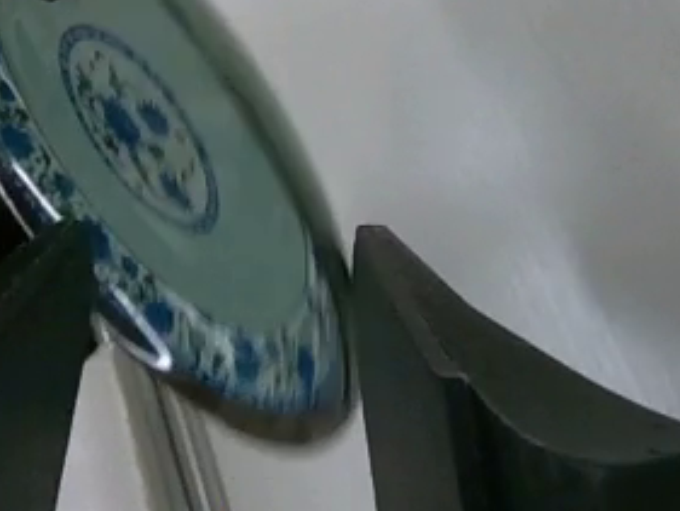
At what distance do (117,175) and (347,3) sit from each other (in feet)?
0.707

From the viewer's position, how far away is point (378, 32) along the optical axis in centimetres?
38.0

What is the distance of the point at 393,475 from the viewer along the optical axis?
0.358 feet

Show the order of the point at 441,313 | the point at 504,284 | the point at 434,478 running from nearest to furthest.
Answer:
1. the point at 434,478
2. the point at 441,313
3. the point at 504,284

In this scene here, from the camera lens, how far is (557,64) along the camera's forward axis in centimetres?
33.0

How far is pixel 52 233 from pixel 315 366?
7.4 cm

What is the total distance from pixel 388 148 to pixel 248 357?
186mm

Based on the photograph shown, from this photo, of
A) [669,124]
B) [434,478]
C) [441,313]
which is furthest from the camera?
[669,124]

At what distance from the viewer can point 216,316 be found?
0.208m

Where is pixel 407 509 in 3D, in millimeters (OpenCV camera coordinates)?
(6, 25, 100)

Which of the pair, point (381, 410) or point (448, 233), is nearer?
point (381, 410)

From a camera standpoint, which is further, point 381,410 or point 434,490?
point 381,410

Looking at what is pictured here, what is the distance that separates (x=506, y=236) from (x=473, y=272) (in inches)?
0.75

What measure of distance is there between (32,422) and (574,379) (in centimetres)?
6.2

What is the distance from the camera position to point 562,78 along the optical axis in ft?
1.077

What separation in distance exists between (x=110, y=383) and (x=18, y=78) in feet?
0.994

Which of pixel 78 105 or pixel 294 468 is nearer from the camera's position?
pixel 78 105

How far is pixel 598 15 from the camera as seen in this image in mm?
319

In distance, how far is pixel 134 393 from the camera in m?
0.472

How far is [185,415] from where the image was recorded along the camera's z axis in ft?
1.479

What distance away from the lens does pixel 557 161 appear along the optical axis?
1.082 ft

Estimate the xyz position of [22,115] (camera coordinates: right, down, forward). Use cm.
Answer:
(-7.0, -3.1, 20.3)

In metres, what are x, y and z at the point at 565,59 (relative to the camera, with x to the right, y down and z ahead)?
(0.077, -0.067, 0.328)
